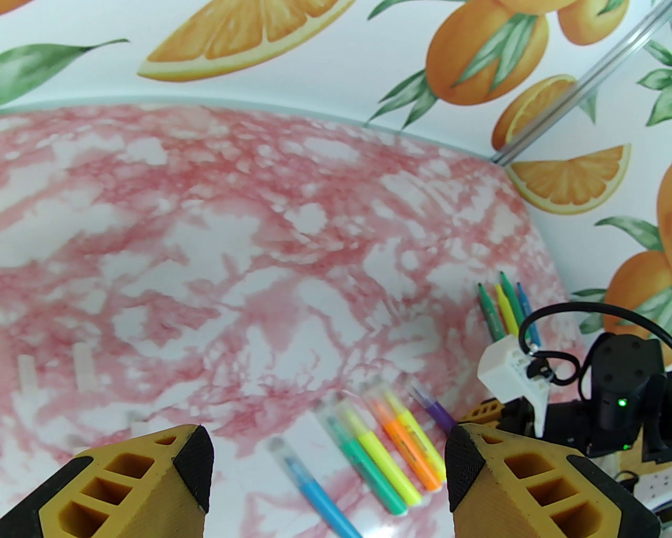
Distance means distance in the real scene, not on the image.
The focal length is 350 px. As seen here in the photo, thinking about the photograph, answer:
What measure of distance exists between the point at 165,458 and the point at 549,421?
30.6 centimetres

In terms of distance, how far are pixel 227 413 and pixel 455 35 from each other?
563 mm

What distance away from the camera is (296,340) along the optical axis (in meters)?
0.31

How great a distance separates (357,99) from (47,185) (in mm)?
448

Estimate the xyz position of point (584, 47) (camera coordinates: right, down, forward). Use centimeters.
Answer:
(52.7, -45.8, 44.4)

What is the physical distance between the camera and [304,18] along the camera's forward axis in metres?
0.34

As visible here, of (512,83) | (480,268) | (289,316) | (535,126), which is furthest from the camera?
(535,126)

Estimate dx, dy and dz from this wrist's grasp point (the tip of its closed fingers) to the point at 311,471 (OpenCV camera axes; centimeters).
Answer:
(-0.8, 11.7, 16.5)

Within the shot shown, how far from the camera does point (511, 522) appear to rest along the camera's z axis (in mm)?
50

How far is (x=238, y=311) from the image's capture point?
11.50 inches

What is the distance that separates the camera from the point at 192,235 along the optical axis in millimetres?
302

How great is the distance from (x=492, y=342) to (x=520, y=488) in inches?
16.91

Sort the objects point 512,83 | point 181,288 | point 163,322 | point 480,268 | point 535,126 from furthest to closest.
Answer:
point 535,126 > point 512,83 > point 480,268 > point 181,288 > point 163,322

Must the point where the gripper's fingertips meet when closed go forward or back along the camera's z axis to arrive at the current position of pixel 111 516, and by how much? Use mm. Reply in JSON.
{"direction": "back", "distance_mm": 49}

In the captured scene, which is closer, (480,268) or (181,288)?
(181,288)

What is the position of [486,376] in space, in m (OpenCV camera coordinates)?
(0.128, 0.085, 0.254)

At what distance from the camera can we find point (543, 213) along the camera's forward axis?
2.357 ft

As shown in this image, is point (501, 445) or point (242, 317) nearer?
point (501, 445)

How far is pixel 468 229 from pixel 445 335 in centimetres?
21.1

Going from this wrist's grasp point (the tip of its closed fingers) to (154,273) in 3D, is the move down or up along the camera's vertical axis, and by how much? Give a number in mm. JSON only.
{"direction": "up", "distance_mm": 44}

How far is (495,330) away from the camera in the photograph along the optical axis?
0.44 metres

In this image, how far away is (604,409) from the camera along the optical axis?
0.605ft

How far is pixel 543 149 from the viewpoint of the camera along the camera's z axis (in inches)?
27.30

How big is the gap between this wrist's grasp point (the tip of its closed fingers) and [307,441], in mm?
200

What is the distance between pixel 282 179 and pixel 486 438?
35.1 cm

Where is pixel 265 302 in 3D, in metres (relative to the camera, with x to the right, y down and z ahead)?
(-0.054, 0.028, 0.308)

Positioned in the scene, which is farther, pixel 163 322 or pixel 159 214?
pixel 159 214
